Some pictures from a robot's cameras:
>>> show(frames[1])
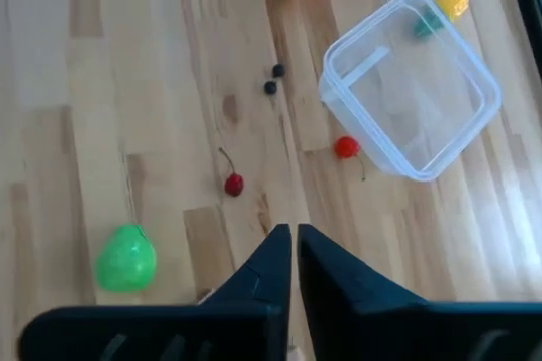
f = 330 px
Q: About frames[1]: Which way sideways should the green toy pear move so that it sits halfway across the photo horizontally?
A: right
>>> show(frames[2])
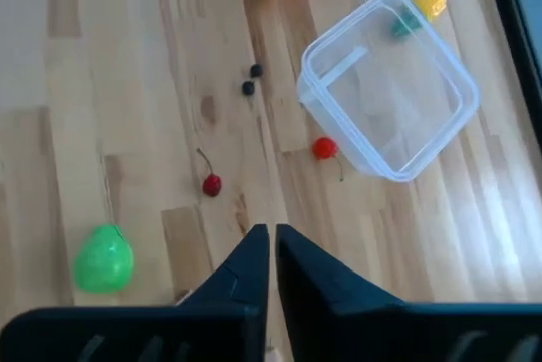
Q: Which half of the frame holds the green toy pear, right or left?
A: left
